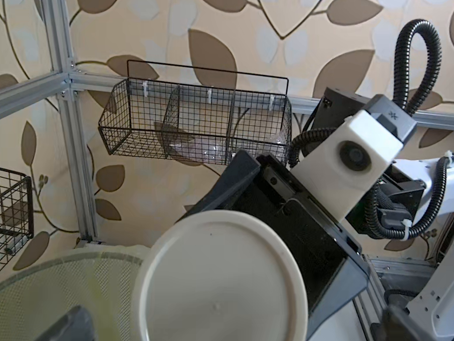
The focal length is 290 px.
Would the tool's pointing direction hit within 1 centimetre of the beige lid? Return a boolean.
False
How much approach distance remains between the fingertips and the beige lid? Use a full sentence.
Along the gripper's pointing direction, the beige lid lies ahead of the fingertips by 3.1 centimetres.
